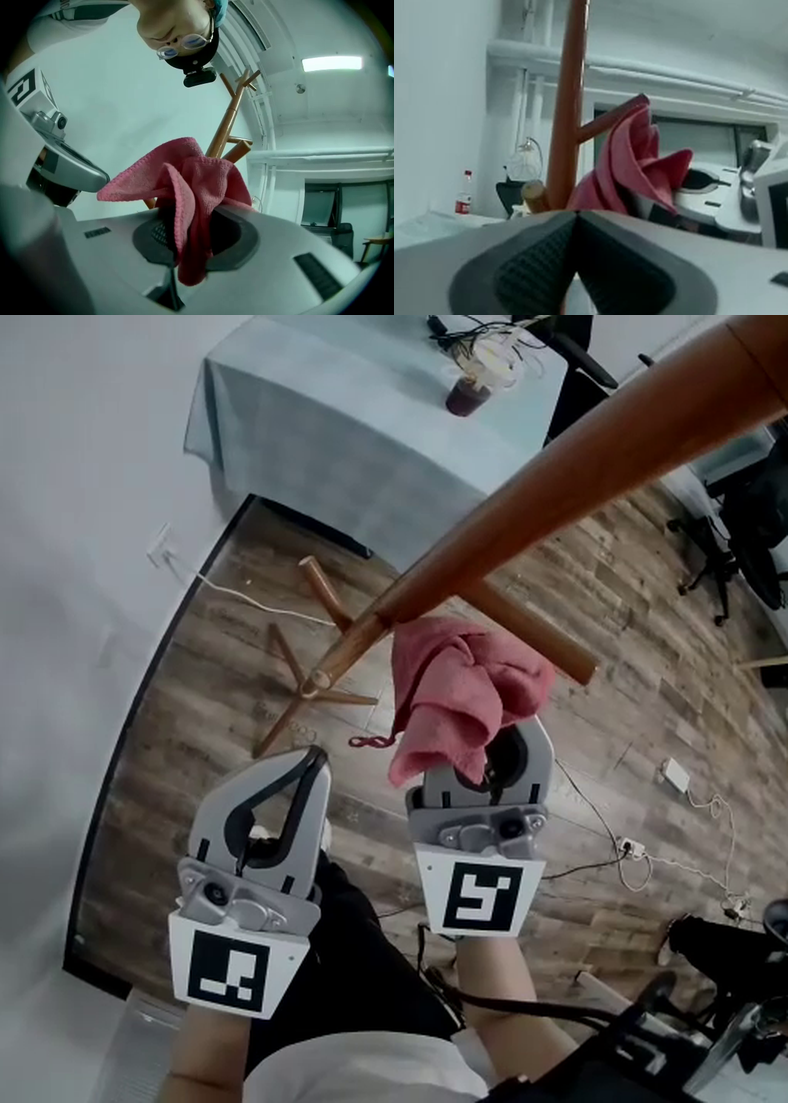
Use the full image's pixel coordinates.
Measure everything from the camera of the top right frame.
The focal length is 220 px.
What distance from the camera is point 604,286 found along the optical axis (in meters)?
0.099

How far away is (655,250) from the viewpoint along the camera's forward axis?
8.1 centimetres

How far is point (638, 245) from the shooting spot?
0.085 meters

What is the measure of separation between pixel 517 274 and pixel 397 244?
2.247 ft

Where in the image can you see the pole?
(573, 70)

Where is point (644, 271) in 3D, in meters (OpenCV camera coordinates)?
(0.019, 0.041, 0.076)

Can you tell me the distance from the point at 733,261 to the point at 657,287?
27mm

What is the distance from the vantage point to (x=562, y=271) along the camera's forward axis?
0.105 metres

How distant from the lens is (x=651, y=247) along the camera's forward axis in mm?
83

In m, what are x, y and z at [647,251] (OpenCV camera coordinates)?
(0.020, 0.035, 0.080)

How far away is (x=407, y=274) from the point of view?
5.2cm

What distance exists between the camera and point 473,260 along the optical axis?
0.219 ft

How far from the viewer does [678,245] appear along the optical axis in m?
0.082
